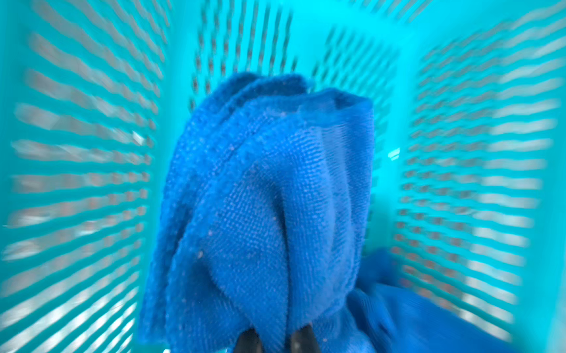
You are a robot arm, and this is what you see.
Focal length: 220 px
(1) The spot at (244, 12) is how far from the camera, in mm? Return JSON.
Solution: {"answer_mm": 172}
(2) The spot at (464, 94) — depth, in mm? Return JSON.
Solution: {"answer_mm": 173}
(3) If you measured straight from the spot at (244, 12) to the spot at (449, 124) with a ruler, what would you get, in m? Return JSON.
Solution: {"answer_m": 0.179}
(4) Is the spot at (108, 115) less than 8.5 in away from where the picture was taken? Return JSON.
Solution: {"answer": true}
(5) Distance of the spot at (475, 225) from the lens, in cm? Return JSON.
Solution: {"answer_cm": 15.9}
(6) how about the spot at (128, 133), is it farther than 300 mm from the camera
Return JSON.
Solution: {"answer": false}
